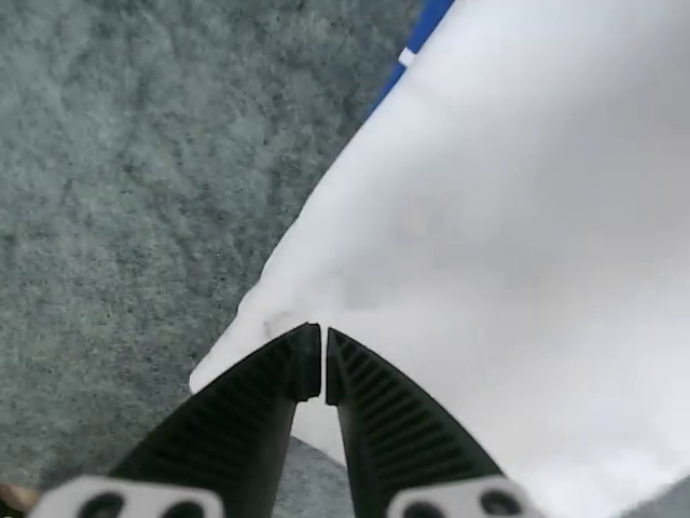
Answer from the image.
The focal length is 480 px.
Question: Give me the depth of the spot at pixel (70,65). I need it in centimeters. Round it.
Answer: 16 centimeters

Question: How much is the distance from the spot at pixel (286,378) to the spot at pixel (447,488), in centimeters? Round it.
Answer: 5 centimeters

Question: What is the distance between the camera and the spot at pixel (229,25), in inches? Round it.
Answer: 6 inches

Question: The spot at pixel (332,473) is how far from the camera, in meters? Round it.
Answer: 0.24 meters

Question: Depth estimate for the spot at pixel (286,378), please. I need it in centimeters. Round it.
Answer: 11 centimeters

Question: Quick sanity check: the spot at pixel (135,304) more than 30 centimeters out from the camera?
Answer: nope

